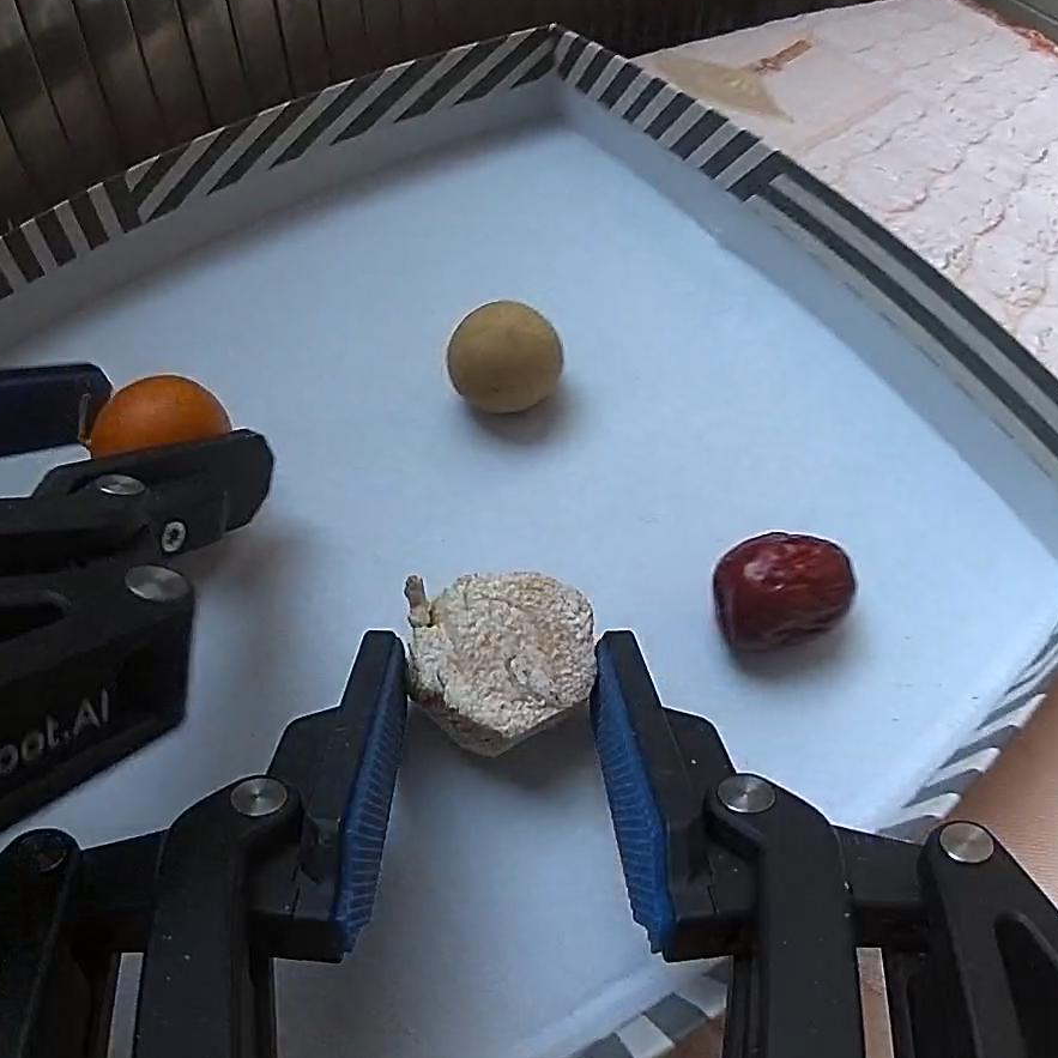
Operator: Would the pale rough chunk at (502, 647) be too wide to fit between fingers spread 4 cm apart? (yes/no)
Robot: no
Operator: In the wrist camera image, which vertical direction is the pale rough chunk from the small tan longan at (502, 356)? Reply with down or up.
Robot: down
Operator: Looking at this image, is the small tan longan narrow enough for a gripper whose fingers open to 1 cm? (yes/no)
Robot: no
